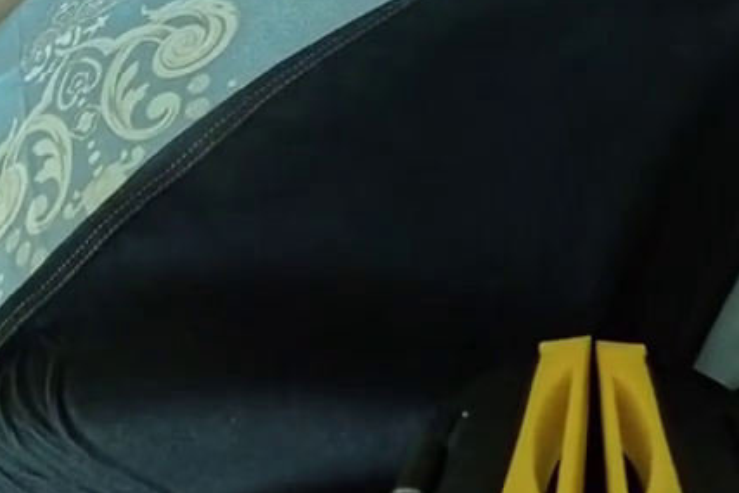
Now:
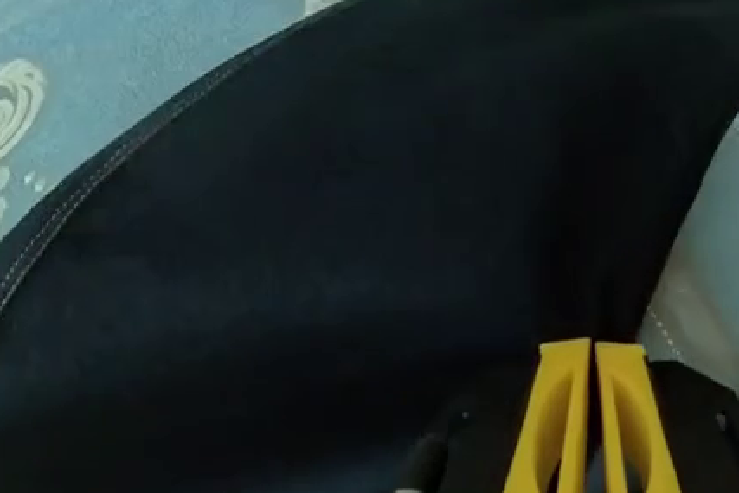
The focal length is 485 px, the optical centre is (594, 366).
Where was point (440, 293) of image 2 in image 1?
[614, 187]
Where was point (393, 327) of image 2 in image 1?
[575, 211]
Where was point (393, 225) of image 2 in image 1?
[574, 133]
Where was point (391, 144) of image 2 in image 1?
[568, 72]
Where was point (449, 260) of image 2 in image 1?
[620, 163]
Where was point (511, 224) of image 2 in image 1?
[670, 140]
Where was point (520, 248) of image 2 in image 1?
[678, 159]
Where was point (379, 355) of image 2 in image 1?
[563, 232]
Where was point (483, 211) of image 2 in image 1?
[648, 128]
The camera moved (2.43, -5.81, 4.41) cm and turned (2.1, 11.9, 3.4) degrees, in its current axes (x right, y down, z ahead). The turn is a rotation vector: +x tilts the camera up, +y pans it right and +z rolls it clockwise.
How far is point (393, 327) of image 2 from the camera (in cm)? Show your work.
Same point in image 1: (575, 211)
Lens distortion: too large to triangulate
Depth by eye ≈ 22.0 cm
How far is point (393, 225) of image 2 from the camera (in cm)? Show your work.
Same point in image 1: (574, 133)
Lens distortion: too large to triangulate
Depth by eye ≈ 23.0 cm
